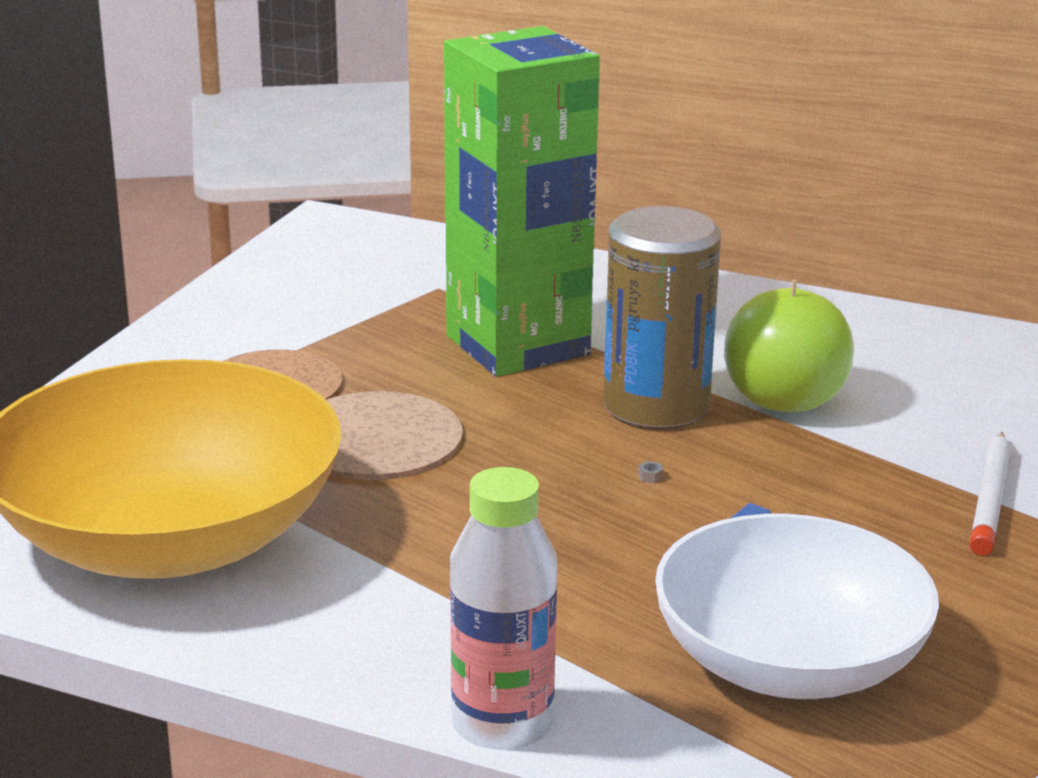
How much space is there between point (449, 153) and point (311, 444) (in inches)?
9.48

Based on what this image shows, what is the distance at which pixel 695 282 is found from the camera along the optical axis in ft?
3.54

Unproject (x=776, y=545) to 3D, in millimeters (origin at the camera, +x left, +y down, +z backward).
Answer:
(-133, 81, -960)

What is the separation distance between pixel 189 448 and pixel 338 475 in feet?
0.28

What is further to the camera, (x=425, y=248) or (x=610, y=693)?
(x=425, y=248)

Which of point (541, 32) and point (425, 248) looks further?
point (425, 248)

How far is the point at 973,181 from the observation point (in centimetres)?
145.7

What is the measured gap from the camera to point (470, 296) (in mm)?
1189

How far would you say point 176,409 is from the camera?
3.514 feet

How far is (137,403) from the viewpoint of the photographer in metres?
1.07

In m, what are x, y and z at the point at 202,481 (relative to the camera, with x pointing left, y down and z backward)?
(0.179, 0.052, -1.053)

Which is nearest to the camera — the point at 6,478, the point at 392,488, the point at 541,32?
the point at 6,478

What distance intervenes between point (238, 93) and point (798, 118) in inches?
59.31

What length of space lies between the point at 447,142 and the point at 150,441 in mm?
271

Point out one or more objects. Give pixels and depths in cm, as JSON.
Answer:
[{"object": "coaster", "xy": [392, 435], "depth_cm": 110.6}, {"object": "bowl", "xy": [163, 464], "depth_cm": 106.0}]

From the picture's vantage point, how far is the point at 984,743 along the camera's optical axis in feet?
2.81

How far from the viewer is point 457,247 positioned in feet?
3.91

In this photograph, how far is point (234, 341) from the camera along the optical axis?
1.23 metres
